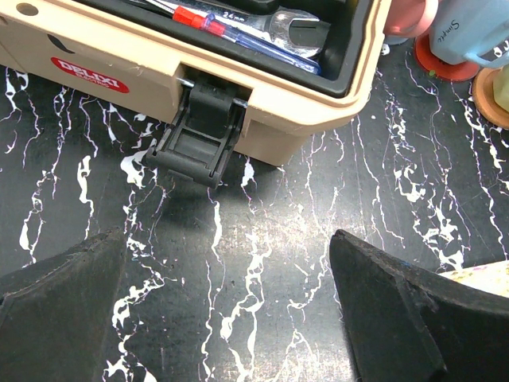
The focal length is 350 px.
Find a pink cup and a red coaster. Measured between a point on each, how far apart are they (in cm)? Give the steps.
Pink cup: pixel (410, 17), depth ≈ 36.3 cm
Red coaster: pixel (457, 73), depth ≈ 43.0 cm
Offset across the image ≈ 10.1 cm
Depth offset = 43.0 - 36.3 = 6.7 cm
Distance = √(offset across the image² + depth offset²) = √(10.1² + 6.7²) = 12.1 cm
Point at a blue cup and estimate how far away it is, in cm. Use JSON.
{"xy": [475, 24], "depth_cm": 35.9}
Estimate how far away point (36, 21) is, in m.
0.219
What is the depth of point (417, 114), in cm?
41.6
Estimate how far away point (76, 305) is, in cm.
10.2
